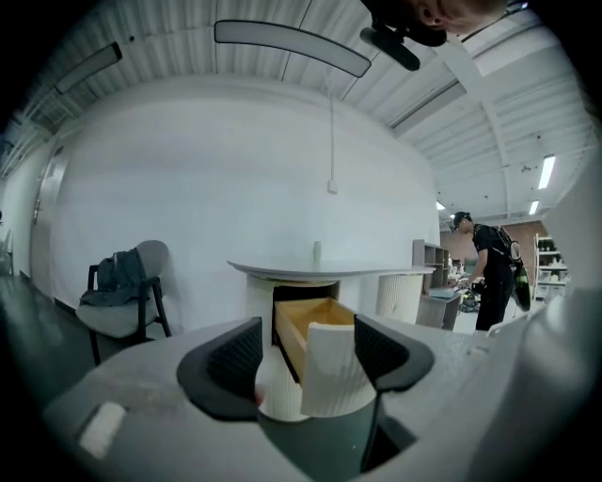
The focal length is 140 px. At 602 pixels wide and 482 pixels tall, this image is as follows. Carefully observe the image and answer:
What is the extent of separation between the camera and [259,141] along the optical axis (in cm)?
88.4

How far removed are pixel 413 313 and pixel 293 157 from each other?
137.0cm

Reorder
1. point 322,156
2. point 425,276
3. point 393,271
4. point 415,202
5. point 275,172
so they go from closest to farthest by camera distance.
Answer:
point 393,271 < point 275,172 < point 322,156 < point 425,276 < point 415,202

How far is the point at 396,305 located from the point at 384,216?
2.768ft

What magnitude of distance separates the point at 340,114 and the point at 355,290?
174.4 centimetres

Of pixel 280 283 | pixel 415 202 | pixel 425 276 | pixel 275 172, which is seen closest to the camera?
pixel 280 283

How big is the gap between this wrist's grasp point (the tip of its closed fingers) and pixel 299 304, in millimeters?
388

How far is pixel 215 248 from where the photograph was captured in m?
0.78

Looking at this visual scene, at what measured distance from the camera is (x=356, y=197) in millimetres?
1142

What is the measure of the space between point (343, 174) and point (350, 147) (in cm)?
34.8

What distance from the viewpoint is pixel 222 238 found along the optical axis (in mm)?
795

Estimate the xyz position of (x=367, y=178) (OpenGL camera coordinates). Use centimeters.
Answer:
(57.6, 61.6, -119.9)

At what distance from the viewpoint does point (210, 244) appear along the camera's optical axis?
2.523ft

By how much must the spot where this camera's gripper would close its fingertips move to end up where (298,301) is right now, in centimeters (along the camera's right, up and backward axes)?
(-3.2, -14.4, -35.4)

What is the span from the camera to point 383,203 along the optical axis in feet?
4.10

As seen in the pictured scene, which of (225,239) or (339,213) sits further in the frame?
(339,213)

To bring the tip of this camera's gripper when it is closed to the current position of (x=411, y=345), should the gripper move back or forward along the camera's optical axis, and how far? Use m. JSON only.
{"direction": "back", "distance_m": 0.056}

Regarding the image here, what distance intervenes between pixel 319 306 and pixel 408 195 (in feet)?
5.58

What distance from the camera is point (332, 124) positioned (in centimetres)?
111.5

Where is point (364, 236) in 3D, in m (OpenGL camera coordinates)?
(0.495, 0.061, -1.144)

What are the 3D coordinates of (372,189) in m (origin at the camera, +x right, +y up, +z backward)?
(0.632, 0.512, -1.214)

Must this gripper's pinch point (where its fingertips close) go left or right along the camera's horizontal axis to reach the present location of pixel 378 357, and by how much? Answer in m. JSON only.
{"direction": "right", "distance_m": 0.040}

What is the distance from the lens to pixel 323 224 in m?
1.02

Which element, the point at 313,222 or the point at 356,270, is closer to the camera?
the point at 356,270

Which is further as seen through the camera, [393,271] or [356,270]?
[393,271]

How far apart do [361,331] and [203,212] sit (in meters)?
0.98

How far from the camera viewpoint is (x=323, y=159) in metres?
1.05
